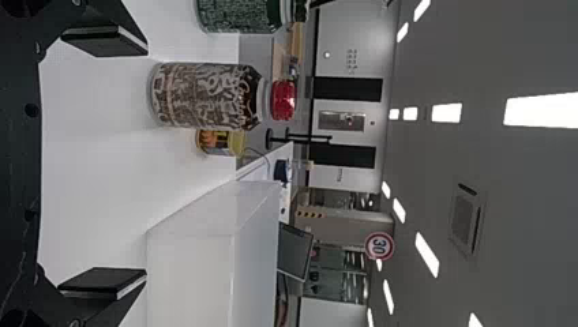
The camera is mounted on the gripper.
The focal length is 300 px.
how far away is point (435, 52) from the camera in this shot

5.71 m

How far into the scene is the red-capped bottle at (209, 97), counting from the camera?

0.27 m

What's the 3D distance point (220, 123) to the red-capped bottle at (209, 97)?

0.03 m

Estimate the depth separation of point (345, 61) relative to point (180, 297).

9.88 m

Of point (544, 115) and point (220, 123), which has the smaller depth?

point (220, 123)

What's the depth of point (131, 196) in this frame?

0.28 m

